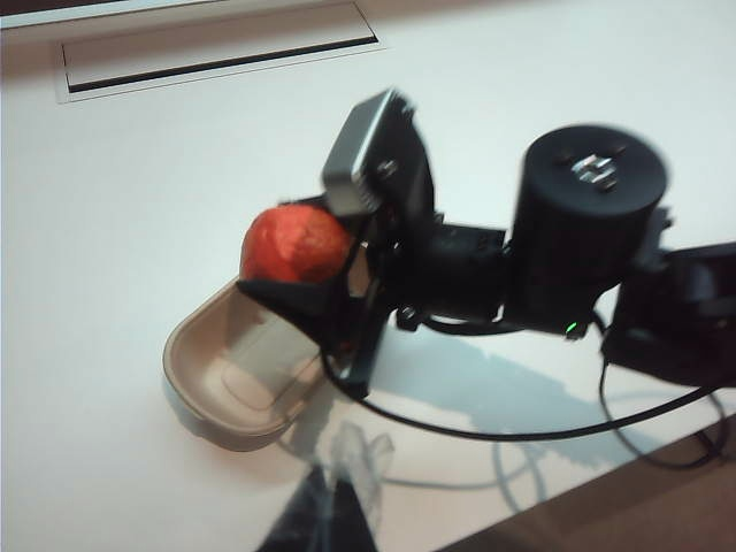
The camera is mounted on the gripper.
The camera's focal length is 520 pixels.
Q1. What's the horizontal offset of the orange seen at (293, 244) from the tool tip in this view?
A1. left by 4.4 cm

Q2. how far left or right do the fingers have to go to be in line with the lunchbox seen at (224, 385)
A2. left by 11.5 cm

Q3. If the gripper moves 9 cm in the direction it points, is it still short of the orange seen at (293, 244), or not?
A3. yep

Q4. remaining TCP advance to the lunchbox seen at (224, 385)?
A4. about 25.8 cm

